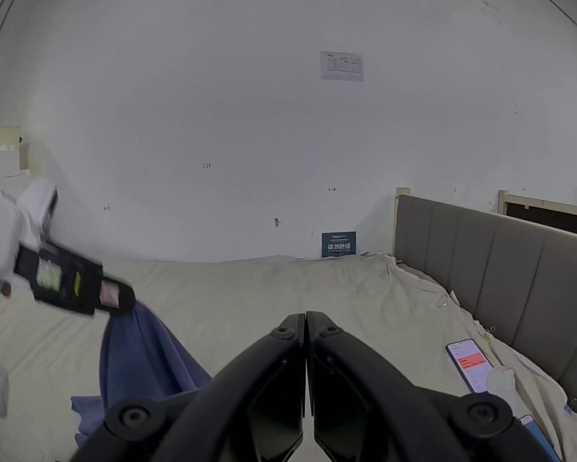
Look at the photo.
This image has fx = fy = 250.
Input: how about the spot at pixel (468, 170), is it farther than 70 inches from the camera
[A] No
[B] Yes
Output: [A]
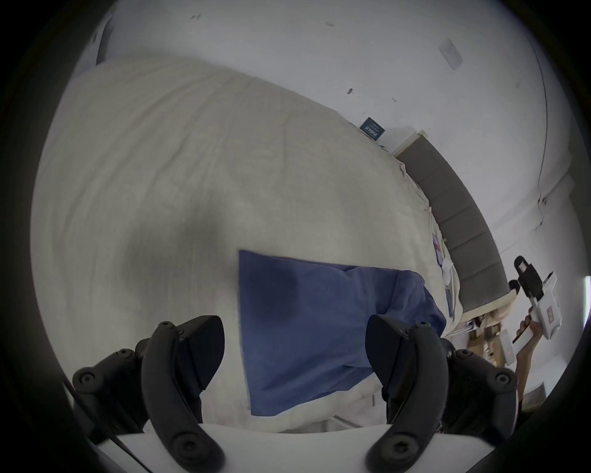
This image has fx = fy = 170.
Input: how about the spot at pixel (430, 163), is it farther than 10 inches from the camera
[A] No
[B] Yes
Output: [B]
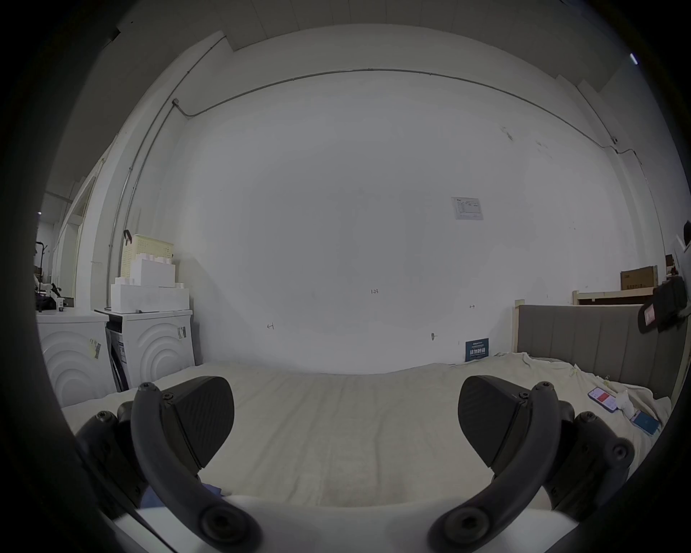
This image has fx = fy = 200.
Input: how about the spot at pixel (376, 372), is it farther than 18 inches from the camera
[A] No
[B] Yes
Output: [B]
